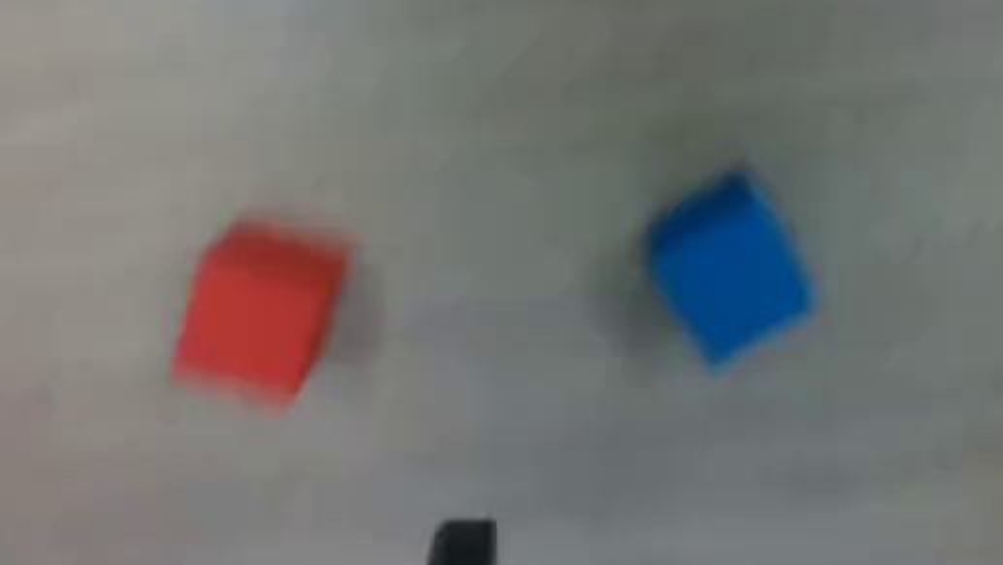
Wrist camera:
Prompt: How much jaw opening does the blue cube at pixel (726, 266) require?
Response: Approx. 2.7 cm

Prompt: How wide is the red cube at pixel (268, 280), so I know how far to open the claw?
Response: Approx. 2.8 cm

